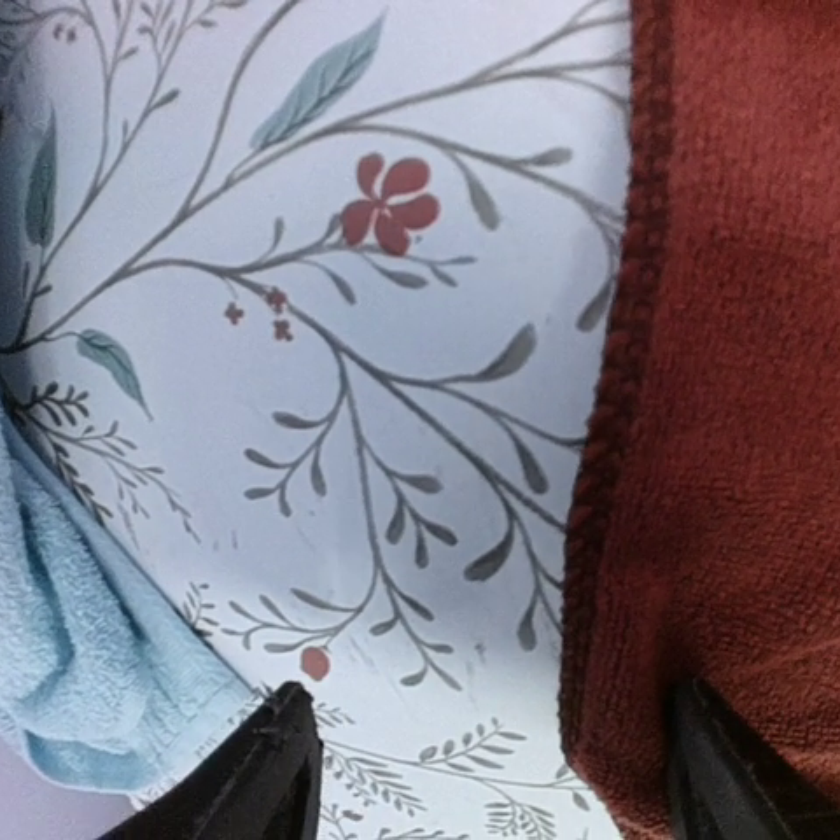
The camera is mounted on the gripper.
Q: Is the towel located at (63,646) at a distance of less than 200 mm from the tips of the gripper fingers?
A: Yes
